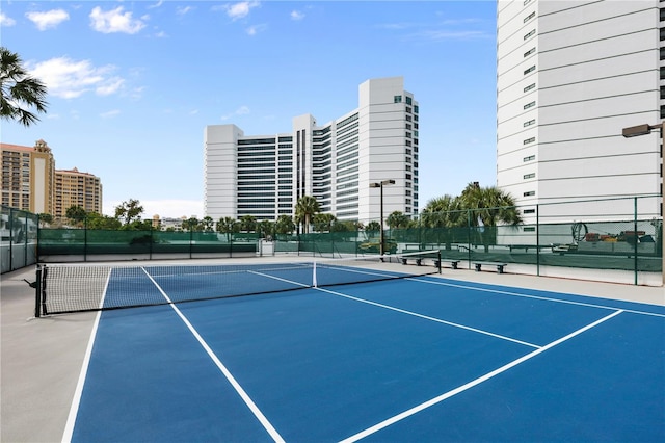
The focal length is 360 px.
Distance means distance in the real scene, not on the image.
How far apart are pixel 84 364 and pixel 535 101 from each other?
227ft

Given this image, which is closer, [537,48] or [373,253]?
[373,253]

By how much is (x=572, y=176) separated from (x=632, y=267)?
49913 millimetres

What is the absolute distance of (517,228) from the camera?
19.0 m

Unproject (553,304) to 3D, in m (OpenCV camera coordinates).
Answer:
(6.55, 2.45, 10.57)

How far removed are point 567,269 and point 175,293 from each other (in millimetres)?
16929

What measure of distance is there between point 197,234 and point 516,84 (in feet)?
201

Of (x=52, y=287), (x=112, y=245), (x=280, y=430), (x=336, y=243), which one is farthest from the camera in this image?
(x=336, y=243)

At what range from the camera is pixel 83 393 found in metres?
4.67

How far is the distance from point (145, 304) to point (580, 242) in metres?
17.7

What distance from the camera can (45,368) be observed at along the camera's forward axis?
5.57 m

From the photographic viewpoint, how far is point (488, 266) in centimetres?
2023

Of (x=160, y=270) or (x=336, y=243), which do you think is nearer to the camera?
(x=160, y=270)

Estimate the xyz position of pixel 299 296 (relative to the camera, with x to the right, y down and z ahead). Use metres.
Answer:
(-1.09, 2.50, 11.84)

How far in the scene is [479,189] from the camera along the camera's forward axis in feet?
138

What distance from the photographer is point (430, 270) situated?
2034 cm

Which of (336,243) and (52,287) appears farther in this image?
(336,243)

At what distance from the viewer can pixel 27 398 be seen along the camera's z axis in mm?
4551

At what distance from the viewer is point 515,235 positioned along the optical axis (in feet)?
61.7

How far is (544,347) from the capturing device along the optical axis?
6480 mm

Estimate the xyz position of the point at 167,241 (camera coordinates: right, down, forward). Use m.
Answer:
(-14.19, 1.75, 30.72)

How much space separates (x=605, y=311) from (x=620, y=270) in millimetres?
6983

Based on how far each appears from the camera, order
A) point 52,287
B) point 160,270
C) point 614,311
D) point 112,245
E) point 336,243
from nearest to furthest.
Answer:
point 614,311 → point 52,287 → point 160,270 → point 112,245 → point 336,243
